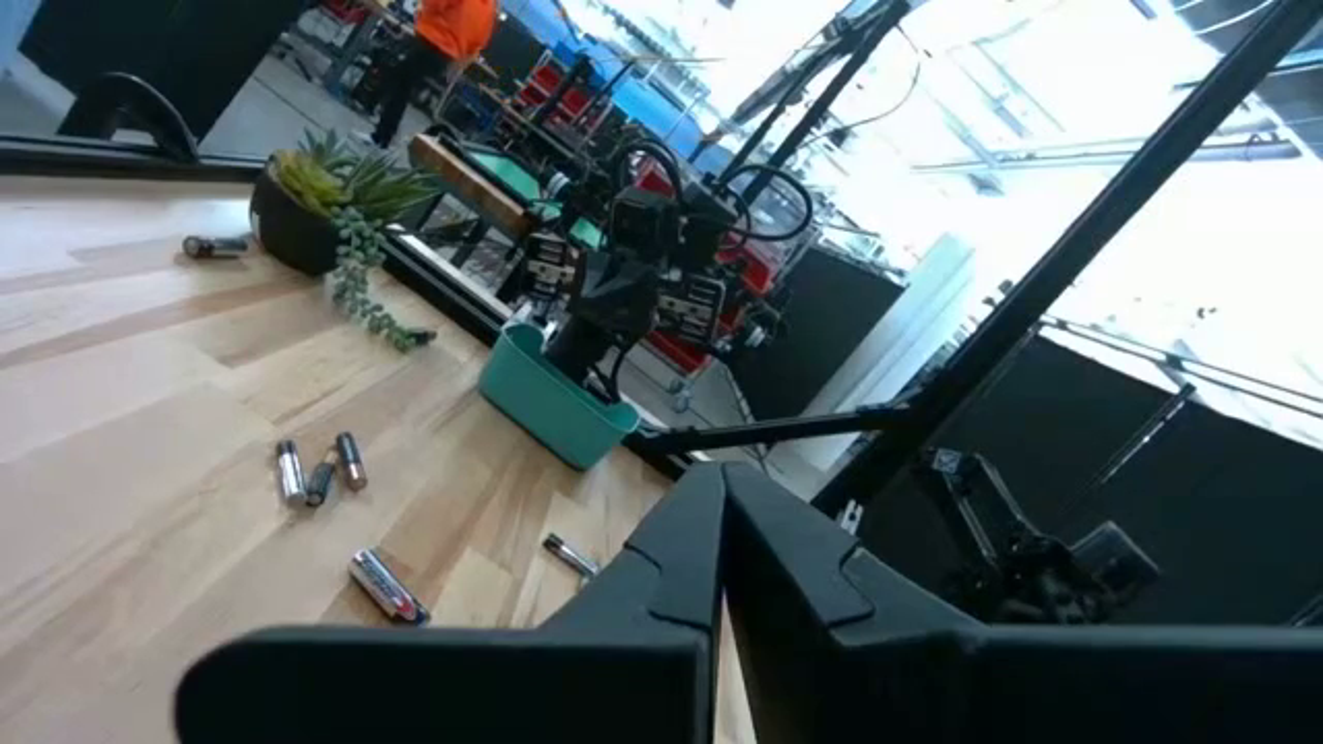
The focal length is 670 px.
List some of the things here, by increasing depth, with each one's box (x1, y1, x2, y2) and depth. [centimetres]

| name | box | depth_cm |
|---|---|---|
| battery | [349, 550, 430, 626] | 34.6 |
| battery | [277, 440, 308, 504] | 35.9 |
| battery | [306, 448, 339, 506] | 37.0 |
| battery | [337, 432, 368, 492] | 40.6 |
| battery | [182, 236, 248, 258] | 48.6 |
| black plant pot | [250, 167, 339, 277] | 55.6 |
| succulent plant | [273, 132, 440, 351] | 58.6 |

